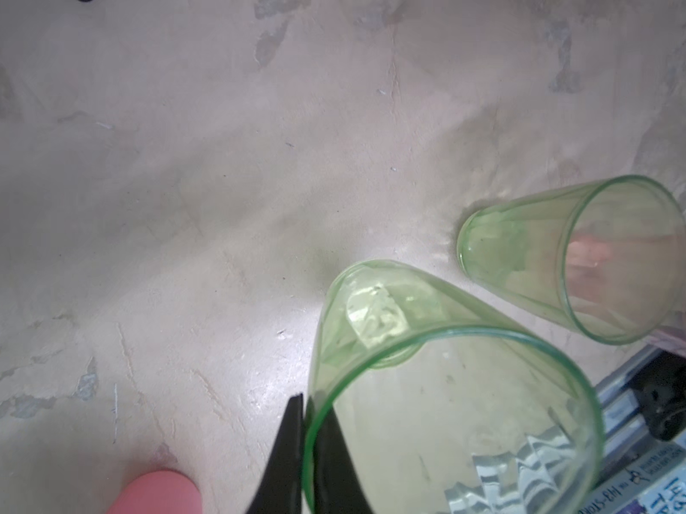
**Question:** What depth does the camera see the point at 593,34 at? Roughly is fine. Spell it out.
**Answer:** two hundred sixty-three millimetres

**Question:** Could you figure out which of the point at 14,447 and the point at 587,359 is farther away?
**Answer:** the point at 587,359

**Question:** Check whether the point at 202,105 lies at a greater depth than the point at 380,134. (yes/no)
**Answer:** no

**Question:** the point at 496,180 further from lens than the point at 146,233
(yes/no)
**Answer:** yes

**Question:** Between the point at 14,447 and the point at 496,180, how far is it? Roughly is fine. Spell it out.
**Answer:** three hundred ninety millimetres

